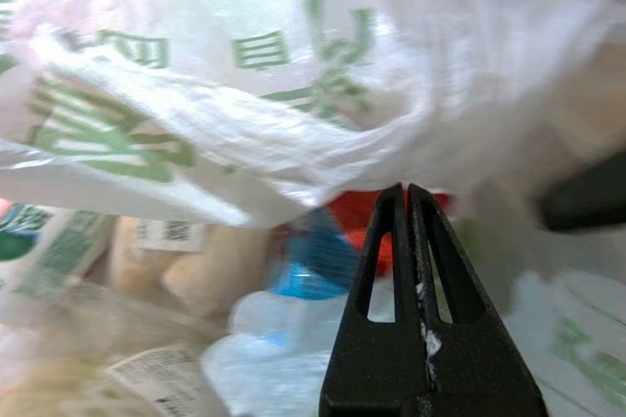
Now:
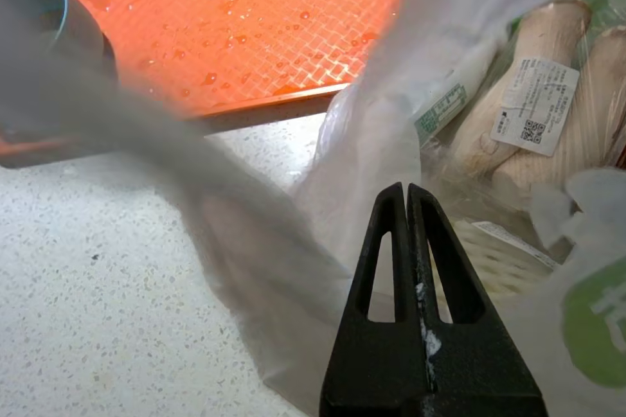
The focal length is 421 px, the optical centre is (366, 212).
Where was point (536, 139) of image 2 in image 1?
[182, 236]
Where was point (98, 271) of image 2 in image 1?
out of view
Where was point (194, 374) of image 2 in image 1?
out of view
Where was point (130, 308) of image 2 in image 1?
out of view
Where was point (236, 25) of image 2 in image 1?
out of view
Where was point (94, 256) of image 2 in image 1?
out of view
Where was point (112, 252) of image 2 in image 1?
out of view
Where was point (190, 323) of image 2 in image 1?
out of view
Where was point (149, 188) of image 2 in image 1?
out of view
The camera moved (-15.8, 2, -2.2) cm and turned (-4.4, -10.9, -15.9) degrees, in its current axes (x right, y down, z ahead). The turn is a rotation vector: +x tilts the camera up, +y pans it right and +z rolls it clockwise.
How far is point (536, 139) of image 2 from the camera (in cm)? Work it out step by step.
In image 1: (182, 236)
Lens distortion: small
Corrected for the turn = (182, 236) rotated by (4.4, 10.9, 15.9) degrees = (275, 166)
Shift in x = 275 - 536 = -261 px
Pixels from centre = 275 - 366 = -91 px
Depth = (focal length × move right - pixels from centre × move ahead) / shift = (421 × (-15.8) - (-91) × (-2.2)) / (-261) = (-6651.8 - 200.2) / (-261) = -6852 / (-261) = 26.3 cm
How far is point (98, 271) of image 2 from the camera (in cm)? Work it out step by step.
In image 1: out of view, so can't triangulate
Depth by eye ≈ 32.1 cm
